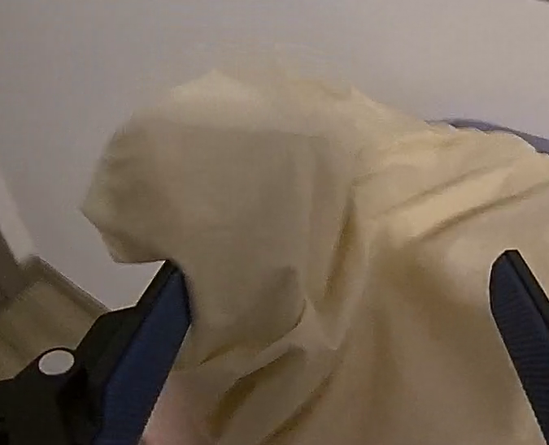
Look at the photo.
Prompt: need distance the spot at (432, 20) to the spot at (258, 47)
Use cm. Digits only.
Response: 15.1

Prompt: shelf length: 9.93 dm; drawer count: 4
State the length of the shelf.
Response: The shelf is 9.93 dm long.

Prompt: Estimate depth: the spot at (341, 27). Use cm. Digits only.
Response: 33.7

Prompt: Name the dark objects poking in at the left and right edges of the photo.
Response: gripper fingers

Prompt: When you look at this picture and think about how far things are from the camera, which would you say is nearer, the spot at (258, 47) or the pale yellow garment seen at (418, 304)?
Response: pale yellow garment seen at (418, 304)

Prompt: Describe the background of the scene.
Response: There is a plain, pale wall behind, with a bit of brownish floor at the lower left.

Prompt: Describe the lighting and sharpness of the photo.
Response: The lighting is dim and the image is rather soft and blurry.

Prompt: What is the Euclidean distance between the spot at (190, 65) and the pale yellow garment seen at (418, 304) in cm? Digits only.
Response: 33.6

